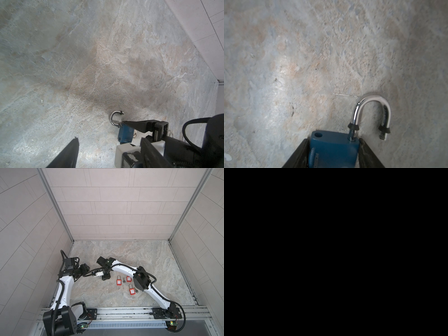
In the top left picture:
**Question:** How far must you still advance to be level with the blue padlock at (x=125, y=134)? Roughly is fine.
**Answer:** 11 cm

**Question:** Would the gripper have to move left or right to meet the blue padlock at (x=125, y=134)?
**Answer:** Right

